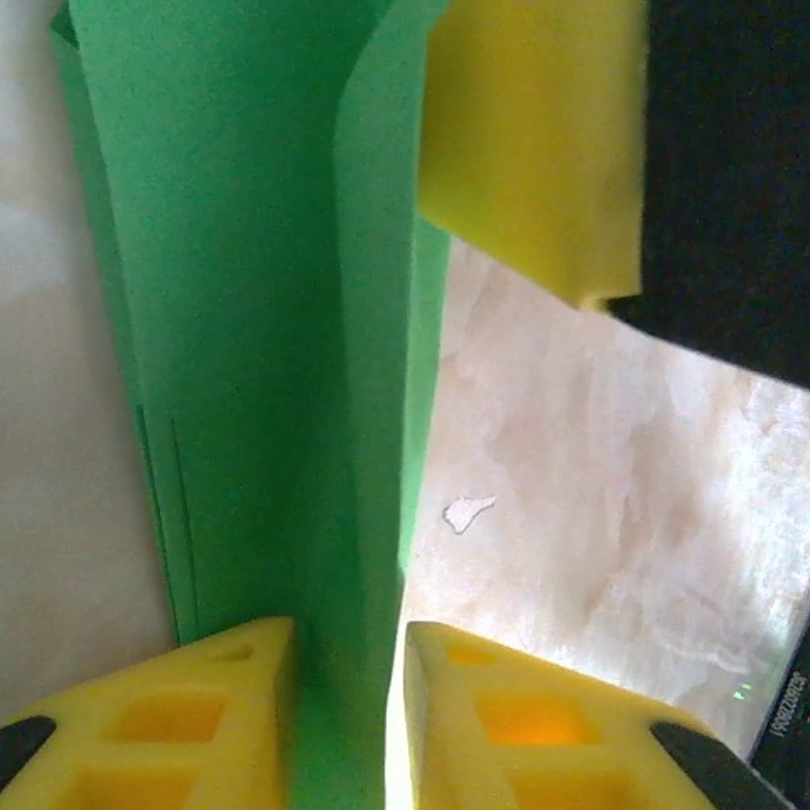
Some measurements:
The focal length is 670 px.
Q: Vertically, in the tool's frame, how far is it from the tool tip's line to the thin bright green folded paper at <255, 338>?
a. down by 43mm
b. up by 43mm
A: b
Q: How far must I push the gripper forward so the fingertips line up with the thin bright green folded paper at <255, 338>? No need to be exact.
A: 10mm
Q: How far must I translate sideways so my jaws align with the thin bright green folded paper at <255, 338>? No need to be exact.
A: left by 12mm
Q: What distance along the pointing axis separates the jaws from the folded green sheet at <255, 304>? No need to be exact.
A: 11mm
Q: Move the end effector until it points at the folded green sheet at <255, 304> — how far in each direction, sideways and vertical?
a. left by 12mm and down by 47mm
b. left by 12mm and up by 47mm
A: b
